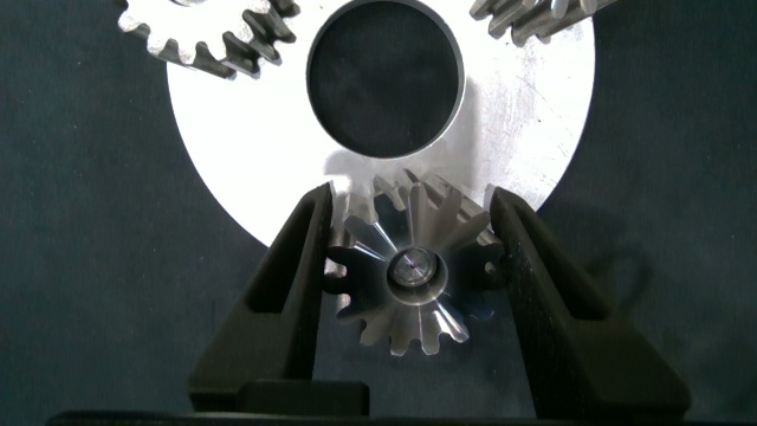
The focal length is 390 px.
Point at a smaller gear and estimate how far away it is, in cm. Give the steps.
Location: (416, 247)
Opposite edges: (328, 252), (494, 278)
Apparent size = sqrt((494 - 328)**2 + (278 - 252)**2) = 168 px
Physical size ~ 4.7 cm
Distance = focal length * physical size / apparent size = 390 * 4.7 / 168 = 10.9 cm
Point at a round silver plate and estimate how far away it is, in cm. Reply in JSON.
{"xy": [266, 154], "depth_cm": 12.7}
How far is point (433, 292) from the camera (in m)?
0.107
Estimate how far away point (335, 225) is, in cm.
11.9
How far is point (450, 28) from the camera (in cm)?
12.4
